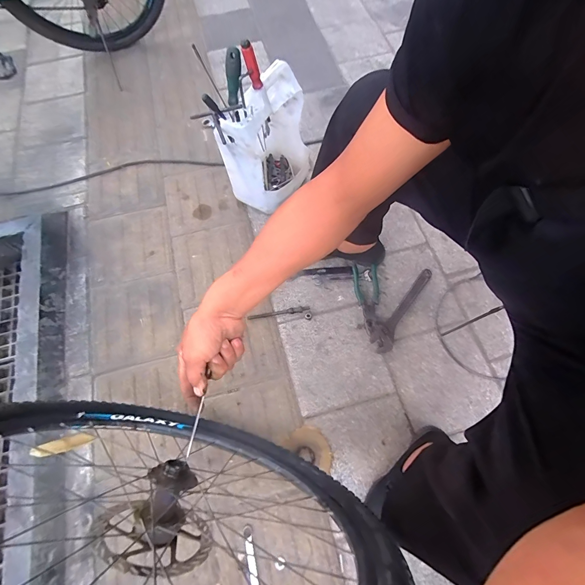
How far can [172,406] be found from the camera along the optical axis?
2.583 ft

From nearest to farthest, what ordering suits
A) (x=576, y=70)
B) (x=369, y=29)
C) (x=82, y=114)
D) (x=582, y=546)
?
(x=576, y=70), (x=582, y=546), (x=82, y=114), (x=369, y=29)

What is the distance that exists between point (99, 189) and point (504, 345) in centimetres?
129.4

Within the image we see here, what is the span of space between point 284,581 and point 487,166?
829 millimetres

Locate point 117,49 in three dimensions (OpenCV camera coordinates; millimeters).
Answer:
(-701, -974, 1260)

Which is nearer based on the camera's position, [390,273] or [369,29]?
[390,273]

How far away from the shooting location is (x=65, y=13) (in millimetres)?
1178

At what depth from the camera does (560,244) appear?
0.809 feet

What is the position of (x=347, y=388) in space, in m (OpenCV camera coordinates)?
(0.139, 0.241, 0.789)

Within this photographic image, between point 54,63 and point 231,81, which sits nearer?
point 231,81

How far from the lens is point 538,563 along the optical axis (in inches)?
8.19

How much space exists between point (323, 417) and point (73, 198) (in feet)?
3.335

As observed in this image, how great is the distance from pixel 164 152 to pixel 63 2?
641mm

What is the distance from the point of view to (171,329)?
864 mm

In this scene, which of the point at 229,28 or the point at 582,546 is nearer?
the point at 582,546

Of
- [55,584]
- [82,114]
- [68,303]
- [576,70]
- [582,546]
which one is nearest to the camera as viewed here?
[576,70]

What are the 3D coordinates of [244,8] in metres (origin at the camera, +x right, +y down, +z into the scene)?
(-0.212, -1.255, 1.391)

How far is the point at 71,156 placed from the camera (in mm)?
1085

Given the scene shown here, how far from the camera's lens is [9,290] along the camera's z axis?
37.90 inches

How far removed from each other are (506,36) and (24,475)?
3.427ft

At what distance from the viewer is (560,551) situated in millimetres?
208

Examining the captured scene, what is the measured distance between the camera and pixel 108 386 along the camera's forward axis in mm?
805

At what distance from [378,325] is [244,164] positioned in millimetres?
557
